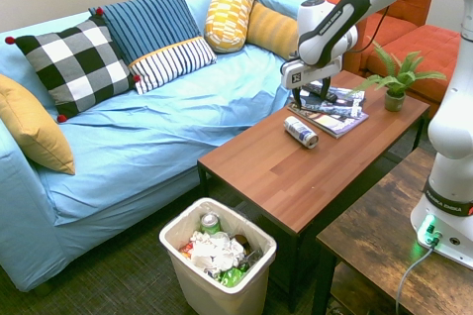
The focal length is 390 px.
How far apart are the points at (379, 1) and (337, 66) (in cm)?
38.4
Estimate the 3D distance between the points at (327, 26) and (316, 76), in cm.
29.4
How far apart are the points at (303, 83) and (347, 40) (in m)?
0.223
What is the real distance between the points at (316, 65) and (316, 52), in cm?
4.0
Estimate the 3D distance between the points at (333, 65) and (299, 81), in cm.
12.4
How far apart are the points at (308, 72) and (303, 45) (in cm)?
20.0
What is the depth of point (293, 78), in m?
1.166
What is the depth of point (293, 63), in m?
1.153
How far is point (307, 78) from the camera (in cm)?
119.1
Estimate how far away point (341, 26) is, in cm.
89.9
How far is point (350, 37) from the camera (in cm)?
103.1
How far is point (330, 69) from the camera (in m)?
1.214
